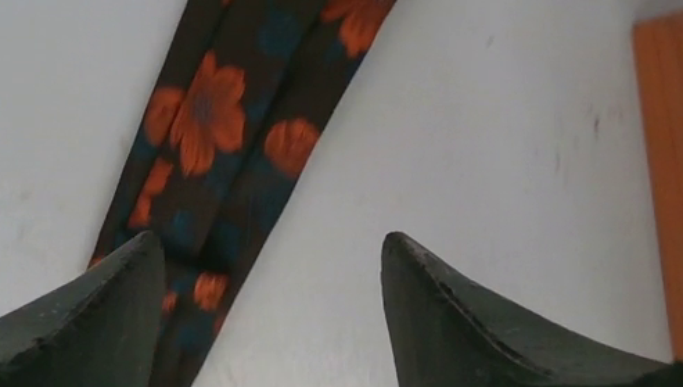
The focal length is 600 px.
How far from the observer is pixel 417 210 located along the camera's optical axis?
0.255m

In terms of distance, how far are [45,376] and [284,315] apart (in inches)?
7.90

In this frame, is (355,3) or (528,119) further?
(528,119)

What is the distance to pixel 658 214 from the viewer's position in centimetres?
25.4

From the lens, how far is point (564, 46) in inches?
9.32

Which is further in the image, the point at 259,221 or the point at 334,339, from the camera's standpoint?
the point at 334,339

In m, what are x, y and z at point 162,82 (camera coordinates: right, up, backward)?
(-0.072, 0.045, -0.233)

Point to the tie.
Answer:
(262,89)

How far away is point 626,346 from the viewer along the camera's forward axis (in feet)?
0.905

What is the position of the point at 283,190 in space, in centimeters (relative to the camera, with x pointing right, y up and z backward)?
(-2.4, 0.1, -24.4)

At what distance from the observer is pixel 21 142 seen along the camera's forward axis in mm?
241

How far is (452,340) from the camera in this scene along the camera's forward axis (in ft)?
0.299

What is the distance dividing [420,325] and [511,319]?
0.066 ft

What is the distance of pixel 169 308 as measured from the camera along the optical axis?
9.72 inches

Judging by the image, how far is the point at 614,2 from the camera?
233 millimetres

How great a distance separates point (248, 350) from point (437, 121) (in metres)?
0.132

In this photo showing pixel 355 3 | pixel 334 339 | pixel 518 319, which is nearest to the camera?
pixel 518 319

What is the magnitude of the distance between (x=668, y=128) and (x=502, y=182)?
61mm
